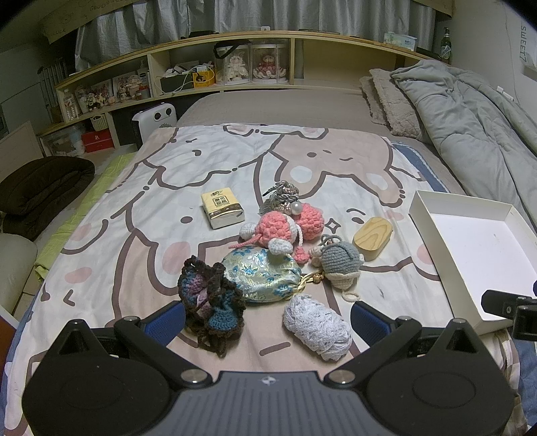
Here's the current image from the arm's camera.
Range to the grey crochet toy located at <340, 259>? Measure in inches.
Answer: approx. 11.5 inches
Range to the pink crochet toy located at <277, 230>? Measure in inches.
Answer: approx. 12.4 inches
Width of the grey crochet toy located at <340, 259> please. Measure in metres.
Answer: approx. 0.063 metres
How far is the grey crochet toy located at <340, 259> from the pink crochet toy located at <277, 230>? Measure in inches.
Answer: approx. 3.4 inches
